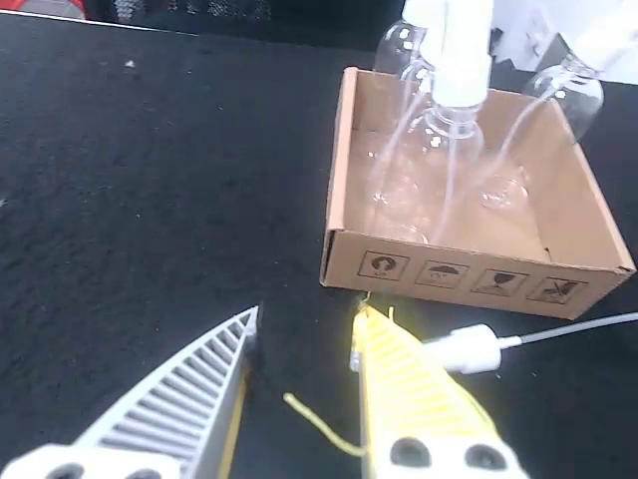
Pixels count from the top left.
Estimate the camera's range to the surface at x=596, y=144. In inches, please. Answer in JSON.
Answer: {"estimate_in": 15}
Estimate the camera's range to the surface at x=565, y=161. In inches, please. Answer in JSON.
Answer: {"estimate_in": 11}
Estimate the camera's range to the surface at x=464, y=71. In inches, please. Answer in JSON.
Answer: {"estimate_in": 7}
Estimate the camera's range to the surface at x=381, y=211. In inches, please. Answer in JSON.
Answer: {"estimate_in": 12}
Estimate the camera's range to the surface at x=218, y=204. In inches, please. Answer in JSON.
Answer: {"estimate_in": 12}
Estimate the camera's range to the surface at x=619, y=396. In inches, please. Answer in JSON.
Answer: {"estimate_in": 10}
